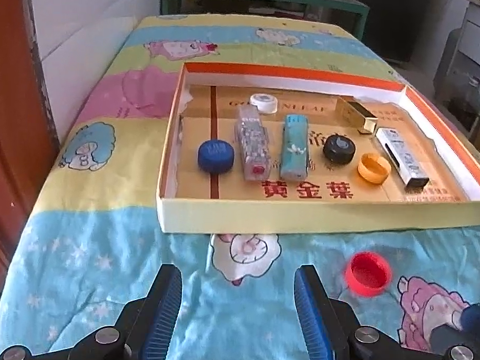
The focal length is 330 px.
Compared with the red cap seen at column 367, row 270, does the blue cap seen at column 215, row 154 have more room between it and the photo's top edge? no
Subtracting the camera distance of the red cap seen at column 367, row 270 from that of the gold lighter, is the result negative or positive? positive
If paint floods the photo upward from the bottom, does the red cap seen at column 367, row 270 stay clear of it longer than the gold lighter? no
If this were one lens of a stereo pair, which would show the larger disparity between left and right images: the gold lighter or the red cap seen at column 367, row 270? the red cap
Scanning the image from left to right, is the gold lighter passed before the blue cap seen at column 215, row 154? no
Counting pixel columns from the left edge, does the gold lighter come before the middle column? no
